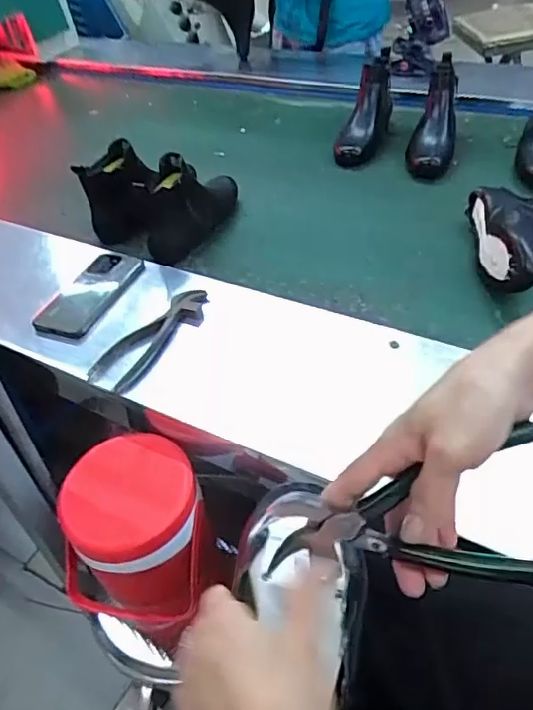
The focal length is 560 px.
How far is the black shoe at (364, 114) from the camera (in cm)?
112.0
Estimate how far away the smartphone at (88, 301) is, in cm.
78.5
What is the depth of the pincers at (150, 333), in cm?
71.5
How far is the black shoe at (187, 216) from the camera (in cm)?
93.7
